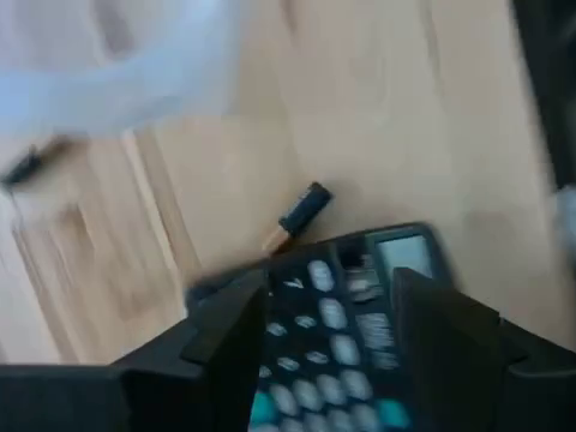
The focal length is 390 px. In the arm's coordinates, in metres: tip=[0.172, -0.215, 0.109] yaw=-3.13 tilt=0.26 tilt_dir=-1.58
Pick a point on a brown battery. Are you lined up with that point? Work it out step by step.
Brown battery: at (300, 213)
Going straight down, the gripper lands at: (316, 231)
Offset right in the image ~ -0.010 m
Offset up in the image ~ 0.012 m
Image right, in the arm's axes = (cos(yaw), sin(yaw)) = (cos(-3.13), sin(-3.13)) = (-1.000, -0.012)
Image up, in the arm's axes = (-sin(yaw), cos(yaw)) = (0.012, -1.000)
Move = offset right * image right + offset up * image up = -0.010 * (-1.000, -0.012) + 0.012 * (0.012, -1.000) = (0.010, -0.012) m
Goal = tip + move = (0.172, -0.215) + (0.010, -0.012) = (0.182, -0.227) m
Distance to move = sqrt(0.010**2 + (-0.012)**2) = 0.016 m
Lined up (within 0.02 m)? 0.016 < 0.02, so yes
